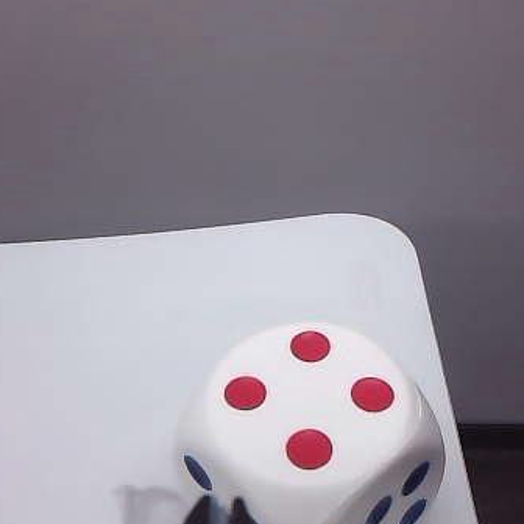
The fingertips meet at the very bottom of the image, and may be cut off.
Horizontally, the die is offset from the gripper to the right.
